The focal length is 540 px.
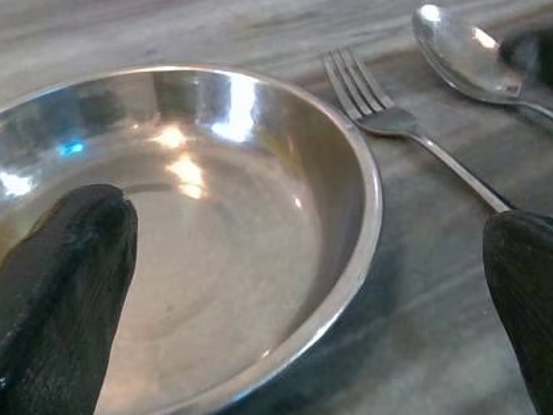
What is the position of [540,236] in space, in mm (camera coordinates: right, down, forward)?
(41, 4, 83)

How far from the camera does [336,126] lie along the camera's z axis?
7.40 inches

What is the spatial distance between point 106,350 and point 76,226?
0.02 m

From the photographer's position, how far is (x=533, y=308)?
0.08 m

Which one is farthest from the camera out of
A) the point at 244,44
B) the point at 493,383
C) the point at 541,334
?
the point at 244,44

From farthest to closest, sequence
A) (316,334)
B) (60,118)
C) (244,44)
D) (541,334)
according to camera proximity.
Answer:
(244,44), (60,118), (316,334), (541,334)

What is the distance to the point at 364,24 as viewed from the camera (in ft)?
1.05

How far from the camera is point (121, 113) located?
8.73 inches

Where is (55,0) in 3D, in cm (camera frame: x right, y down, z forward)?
(-15.7, -14.7, 37.5)

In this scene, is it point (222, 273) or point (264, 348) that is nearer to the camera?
point (264, 348)

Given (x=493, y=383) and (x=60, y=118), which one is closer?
(x=493, y=383)

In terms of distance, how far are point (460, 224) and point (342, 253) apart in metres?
0.06

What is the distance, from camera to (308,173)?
0.20m

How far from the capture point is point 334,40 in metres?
0.31

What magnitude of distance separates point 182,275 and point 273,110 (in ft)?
0.24

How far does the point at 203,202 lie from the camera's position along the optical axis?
205 millimetres

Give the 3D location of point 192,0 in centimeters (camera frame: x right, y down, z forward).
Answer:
(-5.7, -14.1, 36.1)

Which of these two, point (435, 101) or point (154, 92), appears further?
point (435, 101)

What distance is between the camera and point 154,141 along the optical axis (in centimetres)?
22.2

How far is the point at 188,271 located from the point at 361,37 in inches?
7.46

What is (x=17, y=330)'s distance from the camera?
0.198 ft

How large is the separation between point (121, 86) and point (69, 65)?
10.5 centimetres

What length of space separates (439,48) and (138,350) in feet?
0.66
